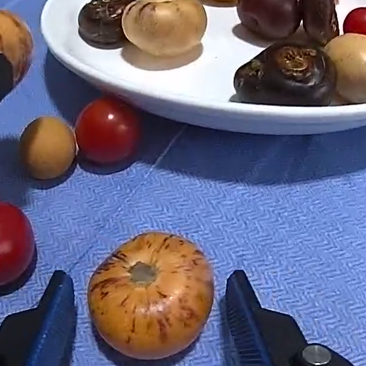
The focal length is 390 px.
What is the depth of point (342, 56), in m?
0.16
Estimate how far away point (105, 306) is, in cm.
10.9
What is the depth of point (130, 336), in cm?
10.5
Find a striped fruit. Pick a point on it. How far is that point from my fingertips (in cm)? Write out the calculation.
Where the fingertips would meet: at (154, 289), depth: about 12.9 cm
Striped fruit: at (150, 296), depth: about 10.7 cm
Forward = object depth - fingertip depth = 10.7 - 12.9 = -2.2 cm
Right of the fingertips: about -0.1 cm
Down from the fingertips: about -0.4 cm
Distance = sqrt(forward^2 + right^2 + down^2) = sqrt((-2.2)^2 + (-0.1)^2 + (-0.4)^2) = 2.2 cm
